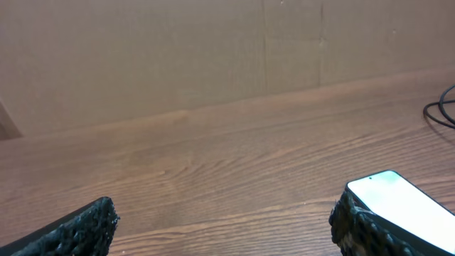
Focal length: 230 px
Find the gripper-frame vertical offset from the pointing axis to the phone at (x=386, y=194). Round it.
0.13 m down
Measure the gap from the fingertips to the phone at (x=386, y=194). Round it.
0.28 m
